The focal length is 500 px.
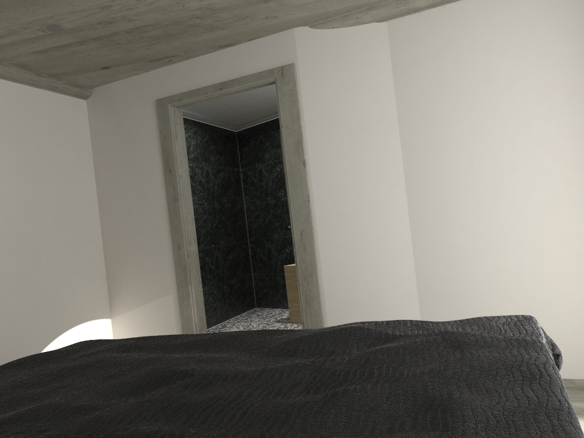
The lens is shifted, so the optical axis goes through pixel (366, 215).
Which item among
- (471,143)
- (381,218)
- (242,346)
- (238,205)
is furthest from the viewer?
(238,205)

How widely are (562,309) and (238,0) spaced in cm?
302

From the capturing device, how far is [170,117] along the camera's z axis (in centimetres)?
449

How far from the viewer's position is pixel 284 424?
115 centimetres

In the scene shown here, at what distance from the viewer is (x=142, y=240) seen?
471cm

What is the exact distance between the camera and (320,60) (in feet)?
12.8

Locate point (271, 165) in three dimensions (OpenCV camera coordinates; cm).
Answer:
(-140, -73, 737)

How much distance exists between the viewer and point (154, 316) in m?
4.69

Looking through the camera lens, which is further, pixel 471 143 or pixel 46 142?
pixel 46 142

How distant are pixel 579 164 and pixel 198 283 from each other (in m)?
3.35

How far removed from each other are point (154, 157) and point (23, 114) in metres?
1.07

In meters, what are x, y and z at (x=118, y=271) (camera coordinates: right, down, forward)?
(-2.42, 0.55, 4.86)

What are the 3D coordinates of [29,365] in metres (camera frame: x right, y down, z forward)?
(-1.41, 0.63, 2.08)

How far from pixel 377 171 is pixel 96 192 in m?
2.97

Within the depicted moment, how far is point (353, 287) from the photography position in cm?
388

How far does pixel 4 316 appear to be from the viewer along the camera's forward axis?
153 inches

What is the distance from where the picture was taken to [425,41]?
3656 millimetres

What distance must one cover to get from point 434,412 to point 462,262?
8.36ft

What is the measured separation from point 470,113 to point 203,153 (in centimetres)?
448

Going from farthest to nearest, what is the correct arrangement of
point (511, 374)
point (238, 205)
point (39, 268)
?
point (238, 205) > point (39, 268) > point (511, 374)

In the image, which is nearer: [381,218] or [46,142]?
[381,218]

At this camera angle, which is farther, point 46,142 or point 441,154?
point 46,142

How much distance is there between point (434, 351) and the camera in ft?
5.27
